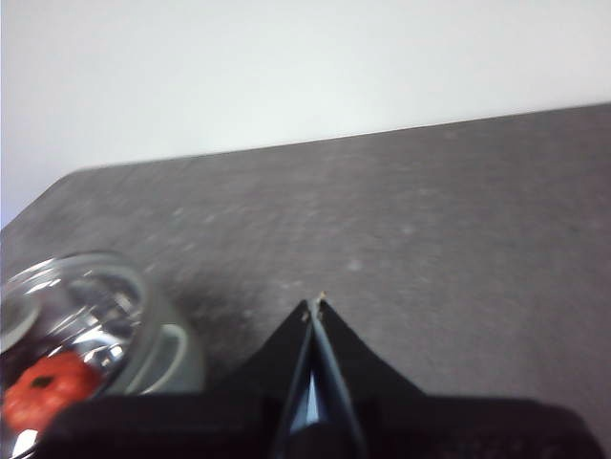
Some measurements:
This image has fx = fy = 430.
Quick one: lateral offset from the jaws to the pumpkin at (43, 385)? 23 centimeters to the left.
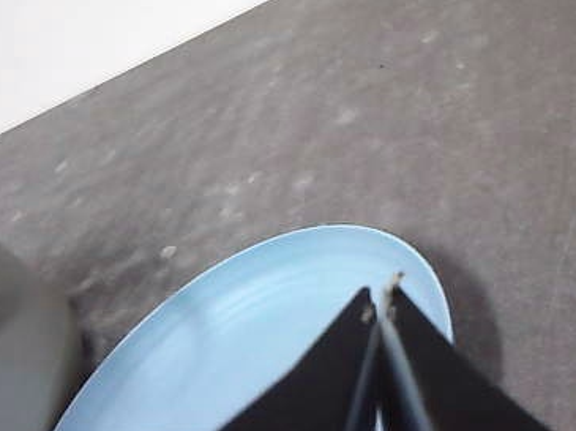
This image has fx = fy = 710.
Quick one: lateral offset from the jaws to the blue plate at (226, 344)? 8 centimeters to the left.
